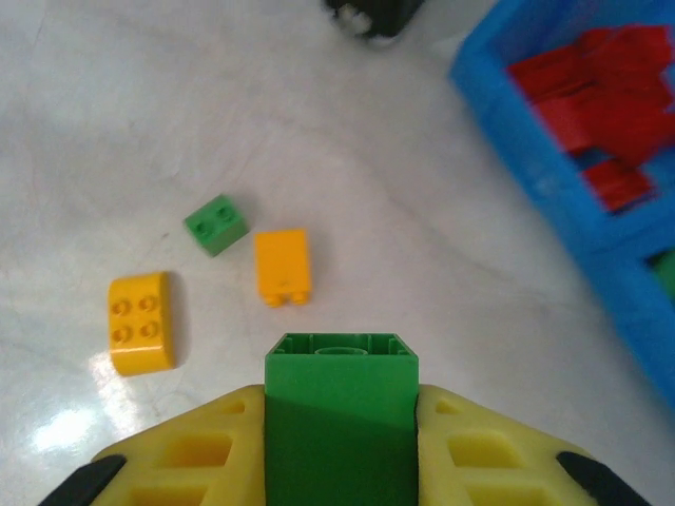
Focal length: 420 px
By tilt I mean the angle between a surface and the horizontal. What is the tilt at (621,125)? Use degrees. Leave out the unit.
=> 17
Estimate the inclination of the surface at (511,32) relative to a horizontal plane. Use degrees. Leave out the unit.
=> 88
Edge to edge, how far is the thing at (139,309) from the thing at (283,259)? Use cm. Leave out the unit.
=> 6.0
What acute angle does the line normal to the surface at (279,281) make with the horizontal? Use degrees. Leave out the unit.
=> 87
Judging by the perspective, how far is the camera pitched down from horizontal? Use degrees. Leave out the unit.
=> 75
